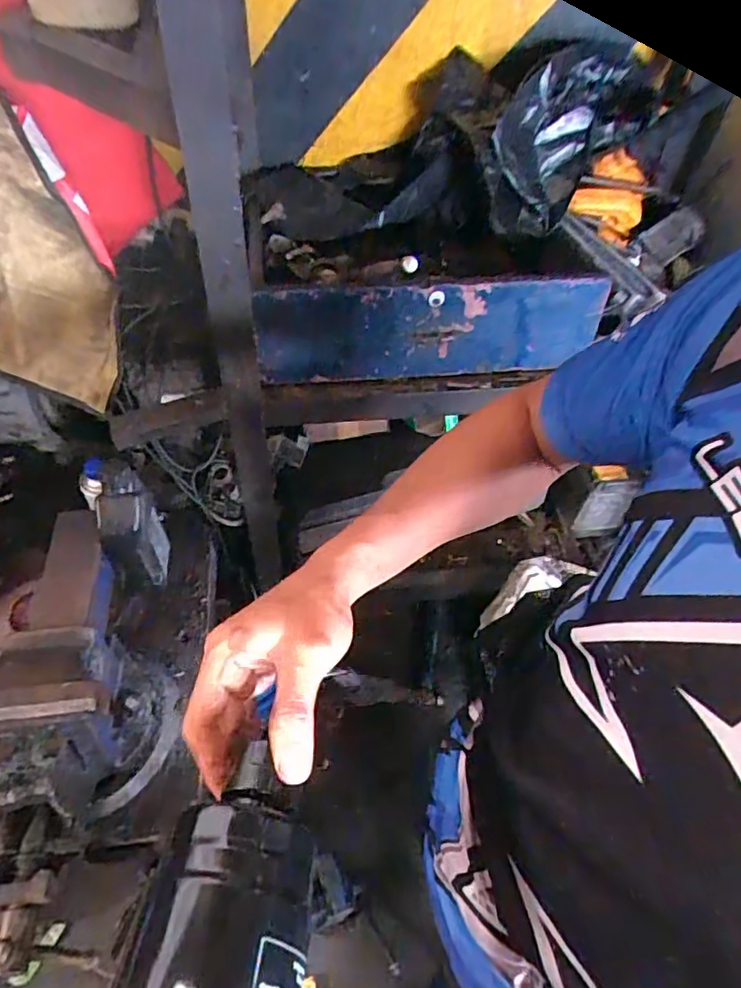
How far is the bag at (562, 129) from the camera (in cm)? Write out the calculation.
Edge pixels: (644, 65), (493, 226)
Physical span ≈ 37.0 cm
Span in pixels = √((644 − 493)² + (226 − 65)²) = 221 px
Focal length ≈ 600 px
Distance from the camera = focal length × physical span ÷ span in pixels = 600 × 37.0 ÷ 221 = 100.5 cm
